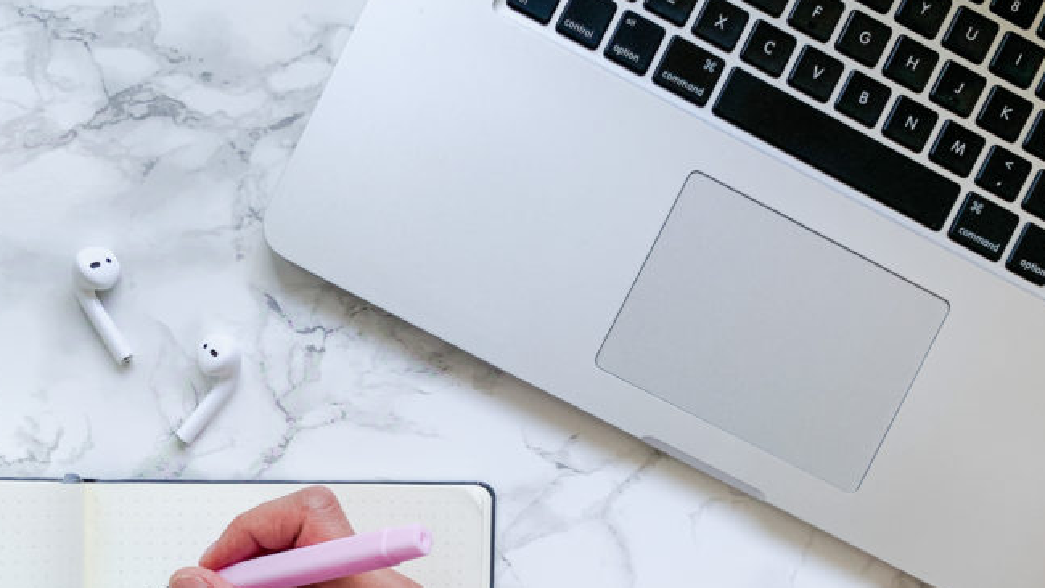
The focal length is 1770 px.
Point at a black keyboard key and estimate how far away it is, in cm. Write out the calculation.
Location: (836, 150)
Endpoints: (724, 89), (949, 209)
Span in the image = √((949 − 724)² + (209 − 89)²) = 255 px
Real span ≈ 8.9 cm
Depth = focal length × real span / span in the image = 1770 × 8.9 / 255 = 61.8 cm
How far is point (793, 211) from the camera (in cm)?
62.2
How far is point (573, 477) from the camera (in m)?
0.66
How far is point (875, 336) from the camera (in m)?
0.63
